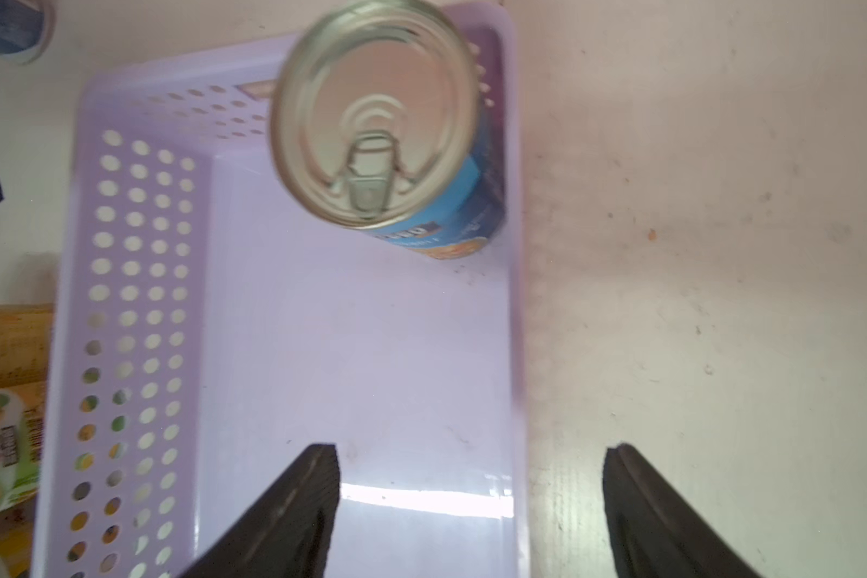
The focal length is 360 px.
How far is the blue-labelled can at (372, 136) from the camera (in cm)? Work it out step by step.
Actual size ≈ 8.6 cm
Edge pixels: (275, 163), (485, 107)
Apparent size = √((485 - 275)² + (163 - 107)²) = 217 px
Depth = focal length · actual size / apparent size = 360 · 8.6 / 217 = 14.3 cm
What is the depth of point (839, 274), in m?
0.20
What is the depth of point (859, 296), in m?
0.20
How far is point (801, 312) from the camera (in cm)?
20.1
